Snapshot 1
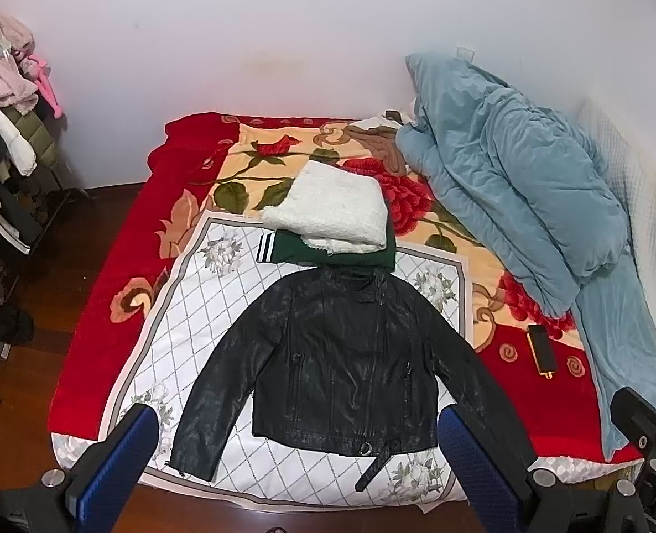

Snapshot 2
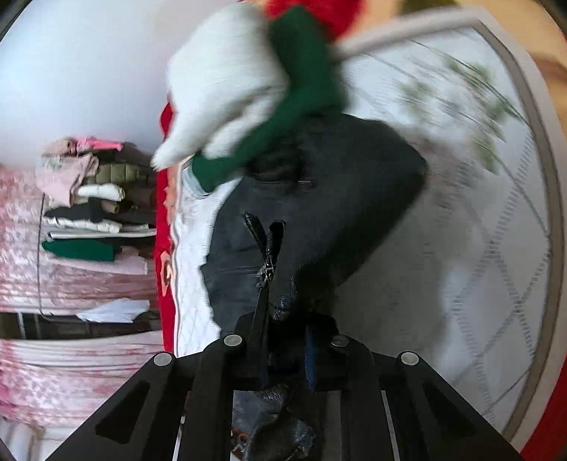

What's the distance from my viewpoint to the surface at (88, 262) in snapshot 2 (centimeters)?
It's roughly 121.2 cm from the lens.
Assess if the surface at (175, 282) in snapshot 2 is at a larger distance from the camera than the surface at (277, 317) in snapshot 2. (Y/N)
Y
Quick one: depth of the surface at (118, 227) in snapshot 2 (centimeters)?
About 126.0 cm from the camera.
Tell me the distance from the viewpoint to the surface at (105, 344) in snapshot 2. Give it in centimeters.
The camera is 132.0 cm from the surface at (105, 344) in snapshot 2.
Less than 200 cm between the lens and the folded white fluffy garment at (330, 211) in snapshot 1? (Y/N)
Y
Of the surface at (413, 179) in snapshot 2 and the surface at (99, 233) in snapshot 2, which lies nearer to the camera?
The surface at (413, 179) in snapshot 2 is closer.
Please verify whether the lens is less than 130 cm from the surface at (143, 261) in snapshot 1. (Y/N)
Y
